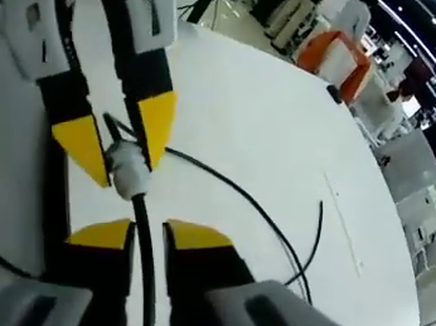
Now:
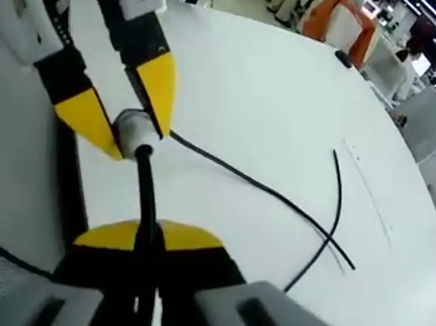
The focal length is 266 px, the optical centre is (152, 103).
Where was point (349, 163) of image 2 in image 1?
[328, 197]
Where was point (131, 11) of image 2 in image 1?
[142, 45]
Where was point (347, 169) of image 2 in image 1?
[326, 203]
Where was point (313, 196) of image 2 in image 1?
[294, 226]
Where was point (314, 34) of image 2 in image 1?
[308, 65]
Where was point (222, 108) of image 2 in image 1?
[211, 134]
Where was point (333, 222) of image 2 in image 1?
[308, 256]
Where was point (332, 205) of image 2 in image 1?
[310, 240]
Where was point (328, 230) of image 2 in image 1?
[302, 264]
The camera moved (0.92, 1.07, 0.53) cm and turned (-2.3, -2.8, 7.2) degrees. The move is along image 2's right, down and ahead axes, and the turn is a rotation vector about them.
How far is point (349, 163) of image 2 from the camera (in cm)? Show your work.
Match in image 1: (328, 197)
Lens distortion: too large to triangulate
Depth ~ 45.2 cm
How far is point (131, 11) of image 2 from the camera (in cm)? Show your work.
Match in image 1: (142, 45)
Lens distortion: small
Corrected for the turn = (142, 45) rotated by (2.3, 2.8, -7.2) degrees = (147, 35)
Disparity in y = 35 - 11 = 24 px
Pixels from centre = 35 - 103 = -68 px
Depth = (focal length * move down - pixels from centre * move ahead) / disparity = (266 * 1.07 - (-68) * 0.53) / 24 = (284.62 - (-36.04)) / 24 = 320.66 / 24 = 13.4 cm
